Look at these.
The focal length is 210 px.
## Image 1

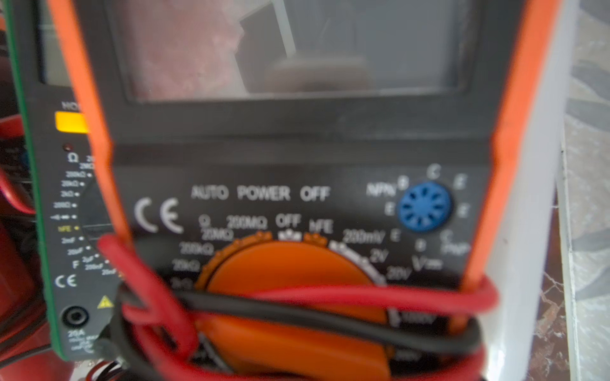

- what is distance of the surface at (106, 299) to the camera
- 10.1 cm from the camera.
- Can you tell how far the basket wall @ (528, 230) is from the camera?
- Depth: 7.9 cm.
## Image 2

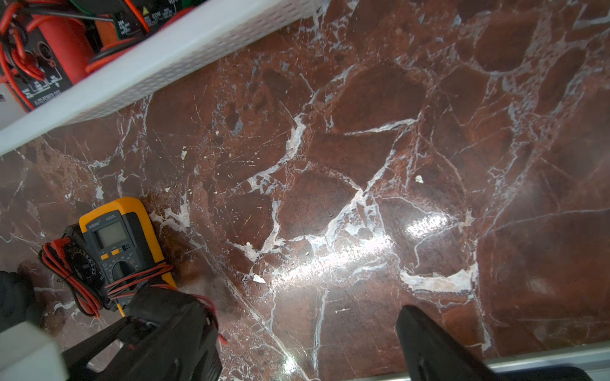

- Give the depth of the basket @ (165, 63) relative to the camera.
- Depth: 10.8 cm.
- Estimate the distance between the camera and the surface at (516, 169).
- That's 16.5 cm.
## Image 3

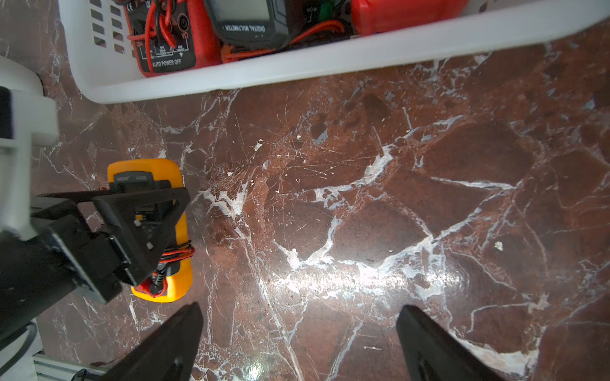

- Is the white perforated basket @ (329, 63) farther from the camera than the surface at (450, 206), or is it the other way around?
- The surface at (450, 206) is more distant.
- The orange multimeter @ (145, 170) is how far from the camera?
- Around 20.7 cm.
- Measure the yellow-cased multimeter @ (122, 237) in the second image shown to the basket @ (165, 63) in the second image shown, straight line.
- It comes to 23.4 cm.
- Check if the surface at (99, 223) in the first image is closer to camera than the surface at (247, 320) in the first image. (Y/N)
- N.
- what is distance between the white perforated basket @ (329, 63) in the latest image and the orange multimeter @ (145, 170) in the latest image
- I get 19.5 cm.
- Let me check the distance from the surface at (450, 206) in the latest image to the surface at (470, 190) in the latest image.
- About 1.9 cm, straight-line.
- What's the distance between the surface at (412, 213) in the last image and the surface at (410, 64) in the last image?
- That's roughly 12.3 cm.
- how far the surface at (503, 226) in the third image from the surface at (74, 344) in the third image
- 77.0 cm or so.
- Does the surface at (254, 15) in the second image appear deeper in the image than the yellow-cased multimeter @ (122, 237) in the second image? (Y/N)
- N.
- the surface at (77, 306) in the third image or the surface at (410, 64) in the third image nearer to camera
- It's the surface at (410, 64) in the third image.
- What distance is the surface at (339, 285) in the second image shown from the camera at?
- I'd estimate 23.0 cm.
